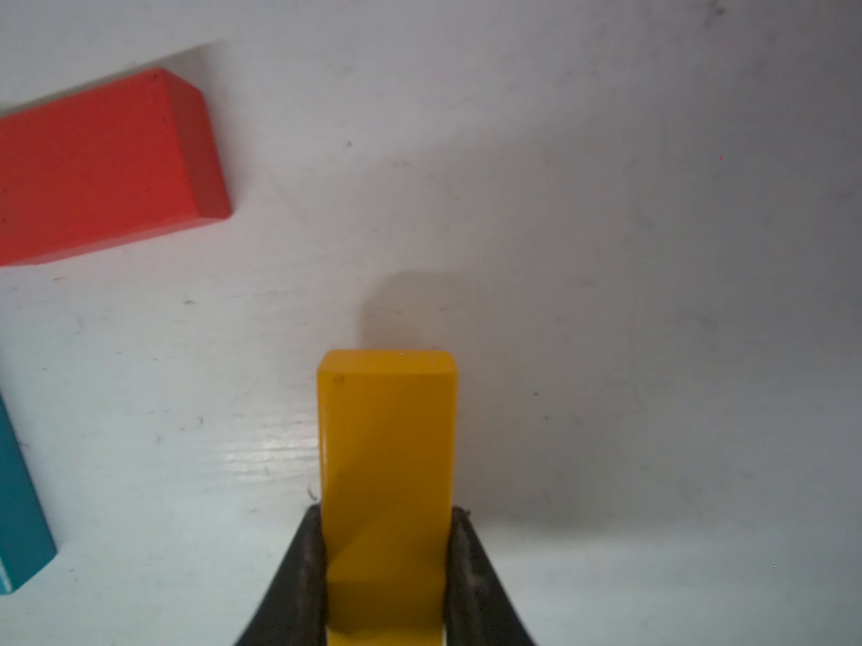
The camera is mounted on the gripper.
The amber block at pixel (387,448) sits 3.2 cm from the gripper's fingertips.
